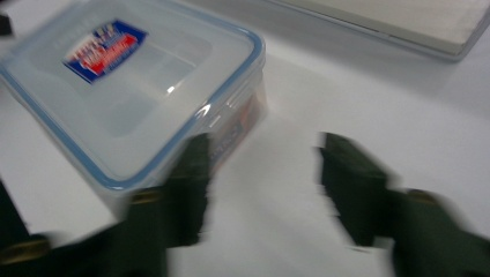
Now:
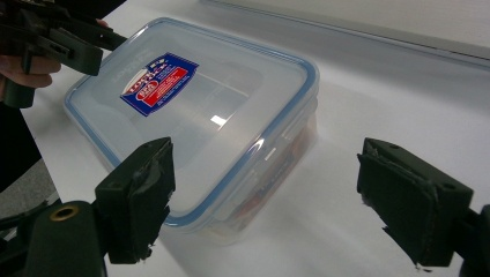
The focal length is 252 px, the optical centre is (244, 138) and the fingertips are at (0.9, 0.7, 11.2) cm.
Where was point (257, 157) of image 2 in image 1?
[201, 124]
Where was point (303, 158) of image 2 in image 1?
[253, 130]
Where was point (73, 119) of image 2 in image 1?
[8, 85]
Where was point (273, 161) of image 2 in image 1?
[218, 128]
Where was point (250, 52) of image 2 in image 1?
[200, 23]
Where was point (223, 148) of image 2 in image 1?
[169, 114]
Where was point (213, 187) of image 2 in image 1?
[157, 152]
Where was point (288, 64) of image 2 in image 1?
[236, 35]
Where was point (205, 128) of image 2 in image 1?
[151, 96]
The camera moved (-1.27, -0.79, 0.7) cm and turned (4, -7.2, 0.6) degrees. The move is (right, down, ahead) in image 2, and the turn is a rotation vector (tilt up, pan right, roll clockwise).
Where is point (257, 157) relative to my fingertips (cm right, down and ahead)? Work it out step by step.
Match in image 1: (201, 124)
Lens distortion: small
Corrected for the turn = (201, 124) rotated by (-4, 7.2, -0.6) degrees = (233, 142)
Shift in x = 233 − 257 = -24 px
Pixels from centre = 233 − 244 = -11 px
Depth = (focal length × move right − pixels from centre × move ahead) / shift = (252 × (-1.27) − (-11) × 0.7) / (-24) = (-320.04 − (-7.7)) / (-24) = -312.34 / (-24) = 13.0 cm
Right of the camera = (x − centre x) × depth / focal length = (257 − 244) × 13.0 / 252 = 0.7 cm
Down from the camera = (y − centre y) × depth / focal length = (157 − 138) × 13.0 / 252 = 1.0 cm
From the fingertips = (right, down, depth) − fingertips = (0.7, 1.0, 13.0) − (0.9, 0.7, 11.2) = (-0.2, 0.3, 1.8) cm
Would the fingertips close on that exact spot? no
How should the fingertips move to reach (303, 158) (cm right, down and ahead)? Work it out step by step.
Match in image 1: (253, 130)
Lens distortion: small
Corrected for the turn = (253, 130) rotated by (-4, 7.2, -0.6) degrees = (285, 147)
Shift in x = 285 − 303 = -18 px
Pixels from centre = 285 − 244 = 41 px
Depth = (focal length × move right − pixels from centre × move ahead) / shift = (252 × (-1.27) − 41 × 0.7) / (-18) = (-320.04 − 28.7) / (-18) = -348.74 / (-18) = 19.4 cm
Right of the camera = (x − centre x) × depth / focal length = (303 − 244) × 19.4 / 252 = 4.5 cm
Down from the camera = (y − centre y) × depth / focal length = (158 − 138) × 19.4 / 252 = 1.5 cm
From the fingertips = (right, down, depth) − fingertips = (4.5, 1.5, 19.4) − (0.9, 0.7, 11.2) = (3.6, 0.8, 8.2) cm
Would the fingertips close on that exact spot? no
